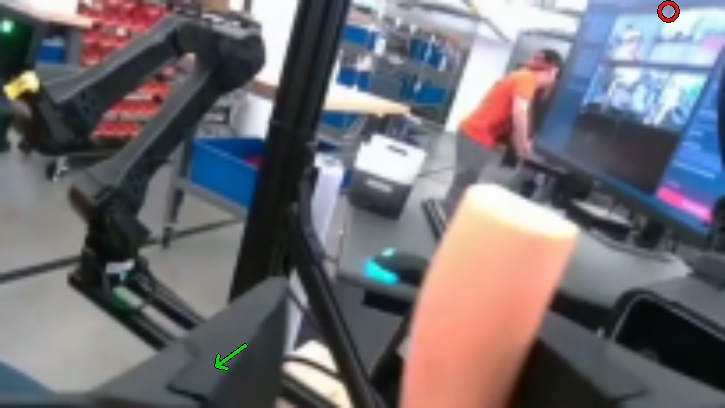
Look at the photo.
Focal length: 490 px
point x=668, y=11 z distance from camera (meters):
0.92
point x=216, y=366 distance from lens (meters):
0.07
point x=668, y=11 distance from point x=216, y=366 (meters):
1.09
